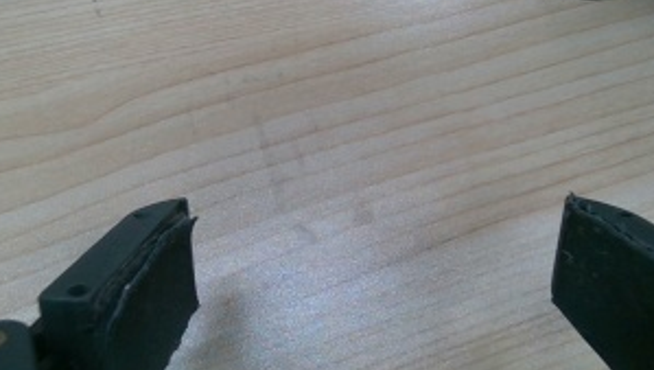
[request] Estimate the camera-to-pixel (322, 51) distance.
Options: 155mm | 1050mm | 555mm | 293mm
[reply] 155mm
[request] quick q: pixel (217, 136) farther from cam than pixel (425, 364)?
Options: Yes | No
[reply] Yes
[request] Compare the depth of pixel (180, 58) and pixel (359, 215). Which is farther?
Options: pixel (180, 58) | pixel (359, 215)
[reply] pixel (180, 58)
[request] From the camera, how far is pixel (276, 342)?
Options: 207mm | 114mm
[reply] 114mm
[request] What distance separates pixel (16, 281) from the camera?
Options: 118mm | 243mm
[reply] 118mm
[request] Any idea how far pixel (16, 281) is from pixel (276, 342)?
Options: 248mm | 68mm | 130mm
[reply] 68mm
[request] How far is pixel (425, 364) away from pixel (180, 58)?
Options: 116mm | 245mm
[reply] 116mm
